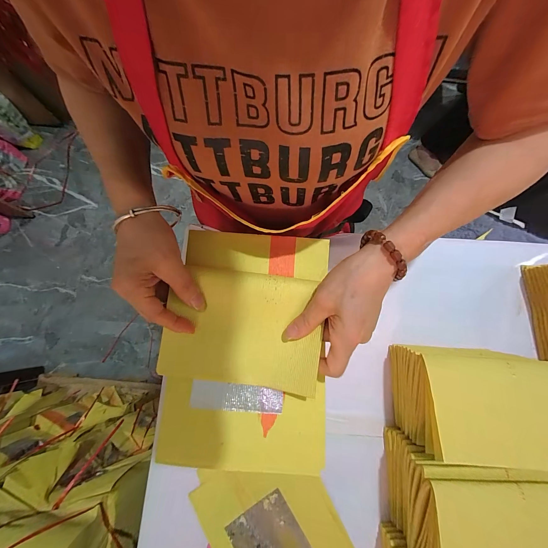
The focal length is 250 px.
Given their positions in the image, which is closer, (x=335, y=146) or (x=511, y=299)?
(x=335, y=146)

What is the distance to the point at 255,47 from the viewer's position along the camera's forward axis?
0.132 m

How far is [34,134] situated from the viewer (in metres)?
1.524

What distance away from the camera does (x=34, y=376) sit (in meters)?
1.135

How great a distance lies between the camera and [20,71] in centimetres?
121.2

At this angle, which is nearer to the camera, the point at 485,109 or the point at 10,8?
the point at 485,109

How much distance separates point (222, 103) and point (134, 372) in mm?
1386

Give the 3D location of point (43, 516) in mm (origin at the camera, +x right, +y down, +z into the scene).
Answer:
(-397, 419, 432)

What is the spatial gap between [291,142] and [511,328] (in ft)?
1.632

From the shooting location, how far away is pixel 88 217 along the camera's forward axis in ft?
4.689

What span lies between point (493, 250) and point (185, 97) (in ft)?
1.982

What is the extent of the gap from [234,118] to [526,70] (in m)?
0.198

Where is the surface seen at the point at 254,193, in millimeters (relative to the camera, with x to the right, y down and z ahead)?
(-17, -71, 223)

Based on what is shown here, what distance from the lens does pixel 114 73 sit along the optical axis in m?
0.160

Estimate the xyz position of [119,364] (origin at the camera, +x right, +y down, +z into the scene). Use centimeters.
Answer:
(-76.4, 44.8, 124.0)

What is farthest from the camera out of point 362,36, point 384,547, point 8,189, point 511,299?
point 8,189

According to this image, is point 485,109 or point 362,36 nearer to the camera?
point 362,36

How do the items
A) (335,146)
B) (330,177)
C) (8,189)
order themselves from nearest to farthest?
(335,146)
(330,177)
(8,189)

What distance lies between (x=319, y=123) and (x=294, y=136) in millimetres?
17

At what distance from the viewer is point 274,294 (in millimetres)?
250

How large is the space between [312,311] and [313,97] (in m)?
0.159

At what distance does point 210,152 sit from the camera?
17.7cm

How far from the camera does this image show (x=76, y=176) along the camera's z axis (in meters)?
1.483
